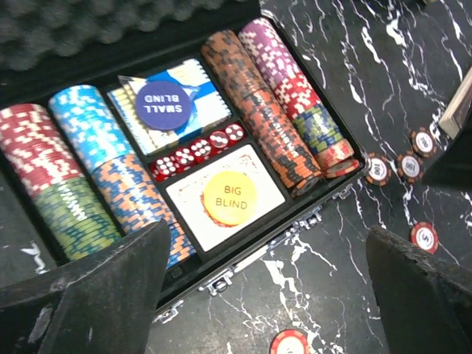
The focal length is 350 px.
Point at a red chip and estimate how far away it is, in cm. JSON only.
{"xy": [423, 233], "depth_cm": 41.6}
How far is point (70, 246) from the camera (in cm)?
25.1
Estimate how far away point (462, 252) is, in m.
0.434
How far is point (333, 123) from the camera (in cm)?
35.1
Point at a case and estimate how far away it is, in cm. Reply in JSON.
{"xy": [28, 45], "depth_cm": 25.9}
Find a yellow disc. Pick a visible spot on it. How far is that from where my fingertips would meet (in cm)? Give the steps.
Where the fingertips would meet: pixel (265, 232), depth: about 14.9 cm
Yellow disc: pixel (230, 195), depth: about 30.7 cm
Forward = object depth - fingertip depth = 30.7 - 14.9 = 15.8 cm
Right of the fingertips: about -3.3 cm
Down from the fingertips: about -1.3 cm
Total distance = sqrt(forward^2 + right^2 + down^2) = sqrt(15.8^2 + (-3.3)^2 + (-1.3)^2) = 16.2 cm
